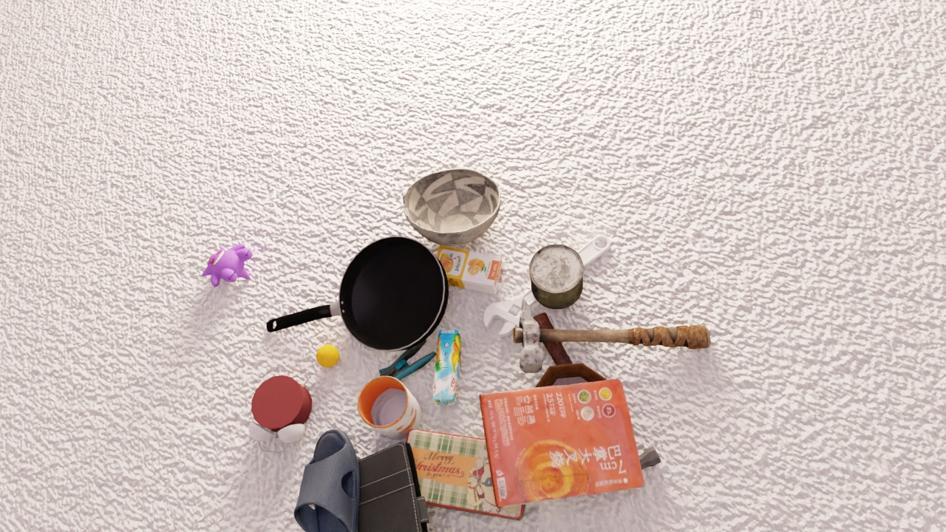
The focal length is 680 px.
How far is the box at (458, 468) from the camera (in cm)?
106.3
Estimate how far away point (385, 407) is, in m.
1.05
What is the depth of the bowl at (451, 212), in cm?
123.9
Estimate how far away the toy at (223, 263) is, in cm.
128.9
